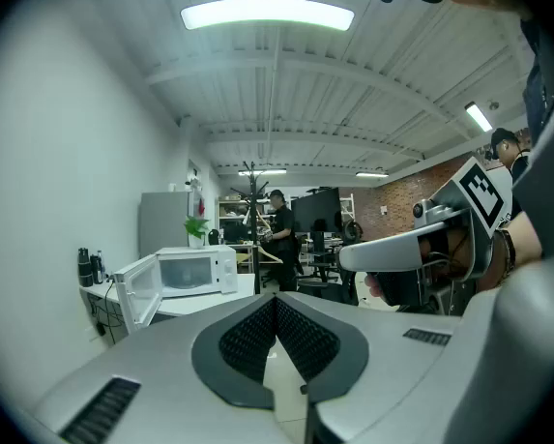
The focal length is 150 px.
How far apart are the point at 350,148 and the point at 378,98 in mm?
1509

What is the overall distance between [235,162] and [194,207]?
9.165 feet

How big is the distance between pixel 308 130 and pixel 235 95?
1.445 metres

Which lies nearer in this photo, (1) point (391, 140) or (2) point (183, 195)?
(2) point (183, 195)

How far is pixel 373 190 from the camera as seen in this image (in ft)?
15.816

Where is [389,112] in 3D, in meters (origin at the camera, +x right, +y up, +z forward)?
(1.874, 1.815, 1.725)

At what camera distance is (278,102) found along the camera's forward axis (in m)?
1.742

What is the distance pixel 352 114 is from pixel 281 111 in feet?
3.855

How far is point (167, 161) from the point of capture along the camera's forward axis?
1.563 metres

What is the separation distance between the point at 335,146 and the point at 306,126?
100.8 centimetres

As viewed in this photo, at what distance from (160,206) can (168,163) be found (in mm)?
875

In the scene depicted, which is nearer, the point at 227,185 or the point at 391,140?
the point at 391,140

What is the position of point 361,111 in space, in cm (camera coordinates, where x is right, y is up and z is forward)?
(136.8, 178.6, 183.5)

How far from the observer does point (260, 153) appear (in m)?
3.238

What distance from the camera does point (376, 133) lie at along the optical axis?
92.18 inches

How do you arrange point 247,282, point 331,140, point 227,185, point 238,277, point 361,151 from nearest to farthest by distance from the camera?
1. point 247,282
2. point 238,277
3. point 331,140
4. point 361,151
5. point 227,185

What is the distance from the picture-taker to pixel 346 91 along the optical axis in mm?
1477

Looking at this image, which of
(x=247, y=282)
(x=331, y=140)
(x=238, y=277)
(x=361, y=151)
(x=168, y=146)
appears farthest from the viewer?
(x=361, y=151)

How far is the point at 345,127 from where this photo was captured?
2271 millimetres

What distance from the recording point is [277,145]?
114.99 inches

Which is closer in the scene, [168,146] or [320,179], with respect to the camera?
[168,146]

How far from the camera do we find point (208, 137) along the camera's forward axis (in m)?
2.292

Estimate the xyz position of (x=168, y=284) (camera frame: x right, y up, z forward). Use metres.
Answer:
(-0.643, -0.378, 0.716)
